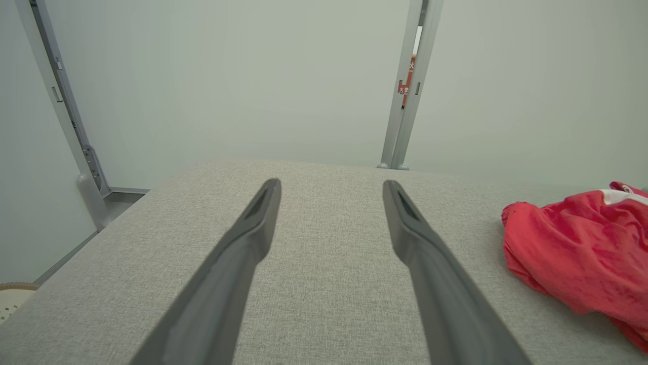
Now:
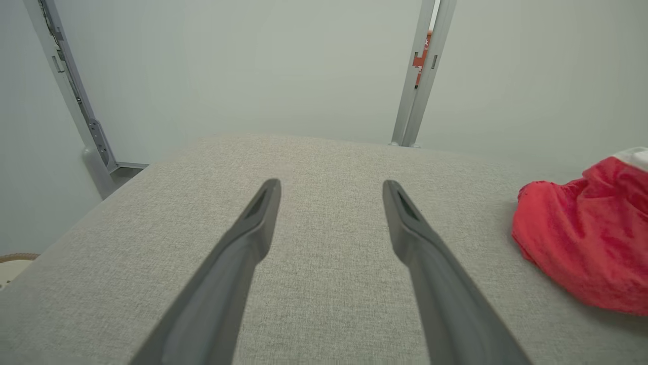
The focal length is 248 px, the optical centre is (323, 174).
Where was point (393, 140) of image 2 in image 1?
[382, 161]
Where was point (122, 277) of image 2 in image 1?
[127, 305]
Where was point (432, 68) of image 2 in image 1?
[416, 94]
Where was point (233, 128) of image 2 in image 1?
[227, 152]
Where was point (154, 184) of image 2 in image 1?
[154, 212]
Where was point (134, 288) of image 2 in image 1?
[139, 315]
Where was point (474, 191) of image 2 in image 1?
[456, 212]
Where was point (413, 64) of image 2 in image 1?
[399, 89]
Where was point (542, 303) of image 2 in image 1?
[519, 317]
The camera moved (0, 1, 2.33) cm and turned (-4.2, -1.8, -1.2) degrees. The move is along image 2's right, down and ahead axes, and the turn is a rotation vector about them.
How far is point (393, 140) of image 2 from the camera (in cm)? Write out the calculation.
Same point in image 1: (382, 161)
Lens distortion: small
Without the rotation = (382, 161) rotated by (4.2, 1.8, 1.2) degrees = (391, 144)
Shift in y = 144 - 140 = 4 px, too small to triangulate
Depth ≈ 77.5 cm
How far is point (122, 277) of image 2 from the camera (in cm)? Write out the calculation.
Same point in image 1: (127, 305)
Lens distortion: too large to triangulate
Depth ≈ 20.5 cm
